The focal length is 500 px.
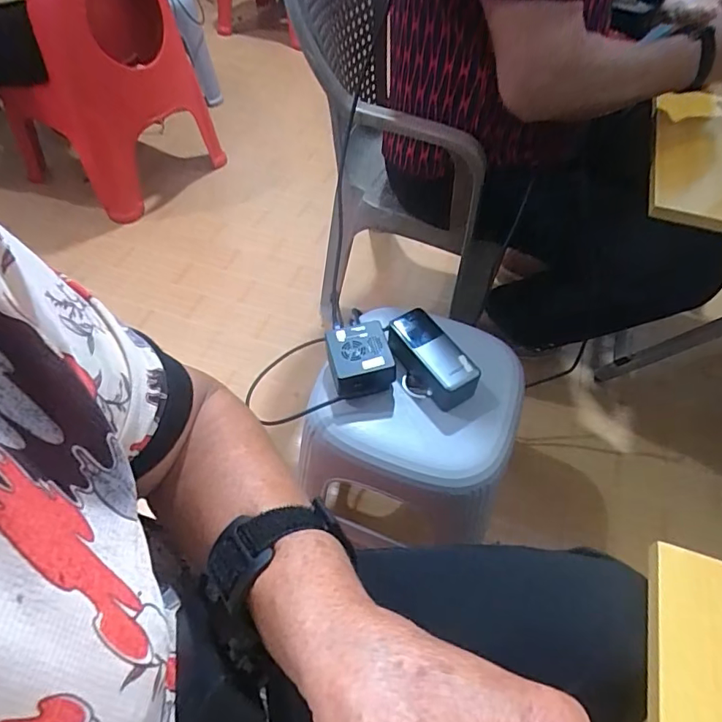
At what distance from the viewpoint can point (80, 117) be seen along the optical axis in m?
1.018

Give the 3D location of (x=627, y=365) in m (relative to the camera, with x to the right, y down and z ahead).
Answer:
(0.526, 0.008, 0.997)

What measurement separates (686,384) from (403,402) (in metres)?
0.873

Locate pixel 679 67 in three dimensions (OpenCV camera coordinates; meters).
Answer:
(0.398, -0.367, 0.631)

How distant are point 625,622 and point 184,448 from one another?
0.991 ft

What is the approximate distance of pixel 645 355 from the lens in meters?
0.974

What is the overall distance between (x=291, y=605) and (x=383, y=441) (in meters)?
0.433

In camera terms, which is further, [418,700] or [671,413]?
[671,413]

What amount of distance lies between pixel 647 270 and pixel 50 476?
2.469 feet

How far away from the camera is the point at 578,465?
0.942 metres

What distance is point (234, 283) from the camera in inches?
46.34

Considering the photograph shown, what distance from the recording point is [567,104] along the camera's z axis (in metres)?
0.611

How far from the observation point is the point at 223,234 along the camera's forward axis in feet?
4.098

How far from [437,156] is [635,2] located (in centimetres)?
51.1

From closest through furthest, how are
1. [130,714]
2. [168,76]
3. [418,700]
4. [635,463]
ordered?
[418,700]
[130,714]
[635,463]
[168,76]

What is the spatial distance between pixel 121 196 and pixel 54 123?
7.20 inches

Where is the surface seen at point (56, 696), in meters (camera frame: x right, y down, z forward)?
(-0.090, 0.099, 0.149)

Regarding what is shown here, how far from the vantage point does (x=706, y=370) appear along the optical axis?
116.1 cm

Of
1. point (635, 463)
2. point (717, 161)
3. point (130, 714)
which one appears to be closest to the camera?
point (130, 714)

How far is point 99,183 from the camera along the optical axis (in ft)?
3.767

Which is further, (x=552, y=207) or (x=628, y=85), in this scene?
(x=552, y=207)

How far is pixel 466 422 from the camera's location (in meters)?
0.627

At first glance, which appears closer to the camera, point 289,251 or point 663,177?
point 663,177
